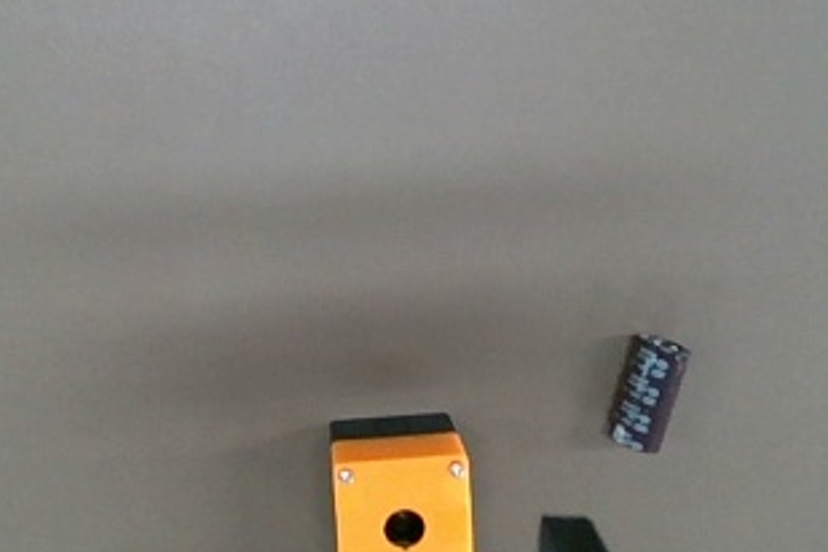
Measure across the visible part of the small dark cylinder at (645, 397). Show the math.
Physical size ≈ 6.4 cm
Opposite edges: (631, 448), (662, 339)
Size in pixels = √((662 − 631)² + (448 − 339)²) = 113 px
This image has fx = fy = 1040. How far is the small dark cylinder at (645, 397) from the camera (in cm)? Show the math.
Depth = focal length × physical size ÷ size in pixels = 1040 × 6.4 ÷ 113 = 58.9 cm
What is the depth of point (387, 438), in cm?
58.2
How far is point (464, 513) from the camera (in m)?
0.553
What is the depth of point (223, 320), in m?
0.597
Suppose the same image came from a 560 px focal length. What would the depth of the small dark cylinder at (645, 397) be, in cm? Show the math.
Depth = focal length × physical size ÷ size in pixels = 560 × 6.4 ÷ 113 = 31.7 cm
